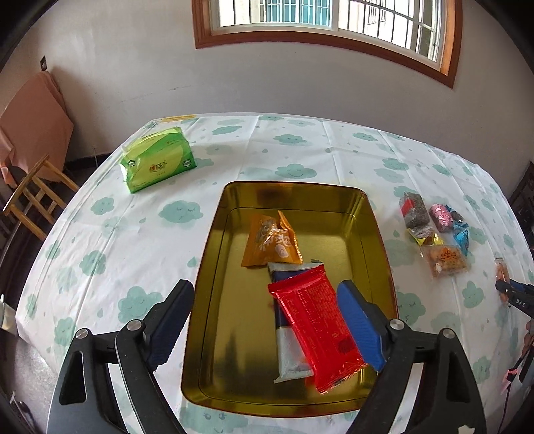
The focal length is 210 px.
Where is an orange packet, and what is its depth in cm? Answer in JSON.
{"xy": [271, 242], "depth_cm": 21.6}
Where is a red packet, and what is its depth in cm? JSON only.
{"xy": [315, 331], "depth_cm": 15.5}
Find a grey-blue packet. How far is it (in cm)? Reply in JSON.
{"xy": [288, 347], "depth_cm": 15.7}
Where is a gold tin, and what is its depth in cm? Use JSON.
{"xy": [214, 300], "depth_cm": 20.0}
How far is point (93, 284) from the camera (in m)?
0.205
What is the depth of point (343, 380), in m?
0.127
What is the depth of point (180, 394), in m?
0.138
